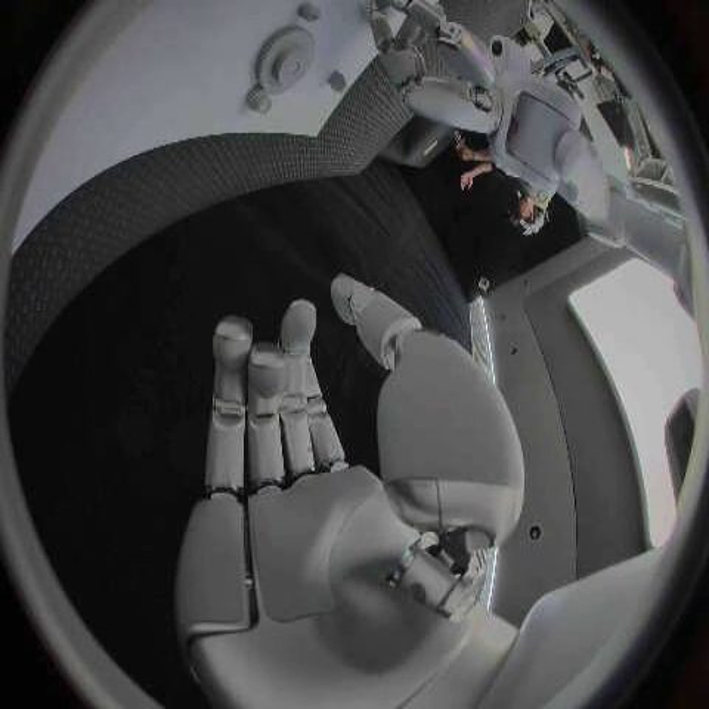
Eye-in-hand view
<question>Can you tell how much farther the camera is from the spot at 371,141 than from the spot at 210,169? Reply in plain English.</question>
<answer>About 27.4 cm further away.</answer>
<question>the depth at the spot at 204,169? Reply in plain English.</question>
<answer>It's 15.0 cm away.</answer>
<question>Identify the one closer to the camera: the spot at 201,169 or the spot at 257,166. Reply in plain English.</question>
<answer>The spot at 201,169, it seems.</answer>
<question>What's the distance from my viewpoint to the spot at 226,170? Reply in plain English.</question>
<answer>Close to 18.2 cm.</answer>
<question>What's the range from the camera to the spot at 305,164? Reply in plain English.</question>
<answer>32.5 cm, roughly.</answer>
